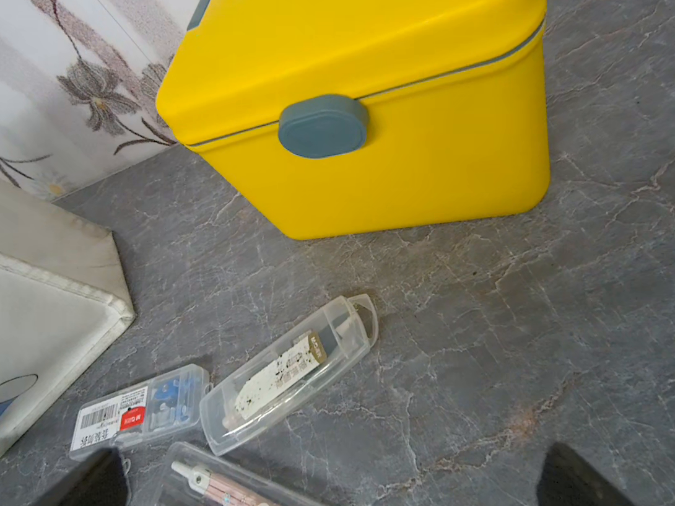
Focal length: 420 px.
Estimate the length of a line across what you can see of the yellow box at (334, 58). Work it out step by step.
Physical size ≈ 20.2 cm
Edge pixels: (165, 79), (541, 33)
Size in pixels = √((541 − 165)² + (79 − 33)²) = 379 px
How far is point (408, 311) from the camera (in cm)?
27.7
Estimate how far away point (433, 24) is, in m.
0.168
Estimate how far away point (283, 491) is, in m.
0.255
